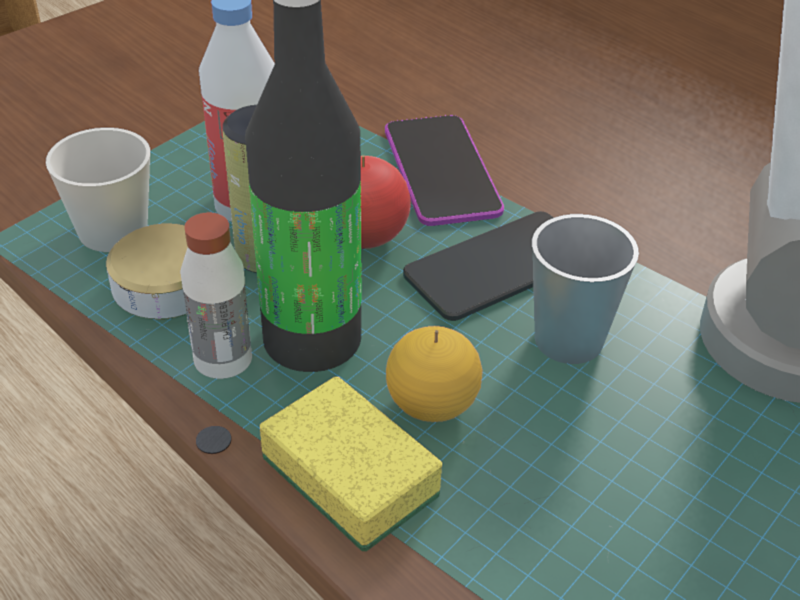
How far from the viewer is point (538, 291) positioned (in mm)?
795

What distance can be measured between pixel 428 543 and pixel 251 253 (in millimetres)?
296

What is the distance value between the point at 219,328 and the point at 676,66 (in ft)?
2.082

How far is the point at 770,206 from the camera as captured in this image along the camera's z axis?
30.01 inches

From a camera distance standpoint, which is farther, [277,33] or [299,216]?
[299,216]

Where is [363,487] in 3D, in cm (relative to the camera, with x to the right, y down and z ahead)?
(-2.3, 11.9, 69.0)

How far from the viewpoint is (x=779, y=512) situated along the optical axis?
2.383ft

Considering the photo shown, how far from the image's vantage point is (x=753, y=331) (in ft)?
2.643

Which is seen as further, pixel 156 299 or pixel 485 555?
pixel 156 299

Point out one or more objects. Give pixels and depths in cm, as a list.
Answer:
- phone (478,269): 89.3 cm
- coin (213,440): 76.0 cm

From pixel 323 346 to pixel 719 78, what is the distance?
1.929 ft

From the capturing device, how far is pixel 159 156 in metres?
1.017

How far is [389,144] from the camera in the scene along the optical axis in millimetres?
1040

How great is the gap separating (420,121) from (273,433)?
17.17 inches

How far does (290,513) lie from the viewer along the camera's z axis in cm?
71.8

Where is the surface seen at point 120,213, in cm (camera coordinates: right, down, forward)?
(-22.7, -7.0, 88.3)

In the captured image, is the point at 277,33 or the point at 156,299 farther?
the point at 156,299

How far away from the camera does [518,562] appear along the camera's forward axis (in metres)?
0.693
